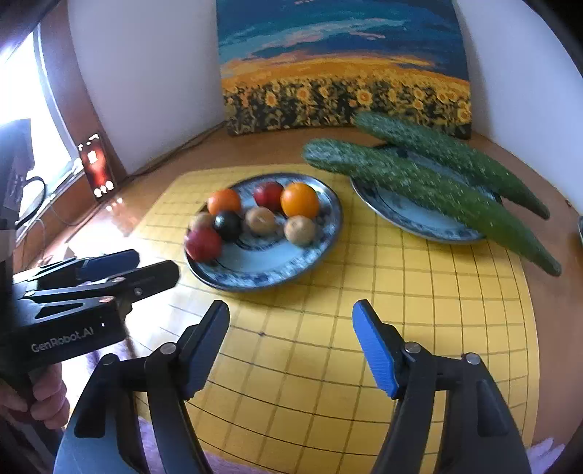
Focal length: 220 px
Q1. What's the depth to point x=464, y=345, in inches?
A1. 4.3 in

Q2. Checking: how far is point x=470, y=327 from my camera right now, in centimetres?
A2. 11.4 cm

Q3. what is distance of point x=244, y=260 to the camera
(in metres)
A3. 0.185 m

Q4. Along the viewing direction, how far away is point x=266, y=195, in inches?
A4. 7.9 in

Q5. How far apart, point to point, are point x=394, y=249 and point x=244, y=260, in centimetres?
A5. 12.5 cm

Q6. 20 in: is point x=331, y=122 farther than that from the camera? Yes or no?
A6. No

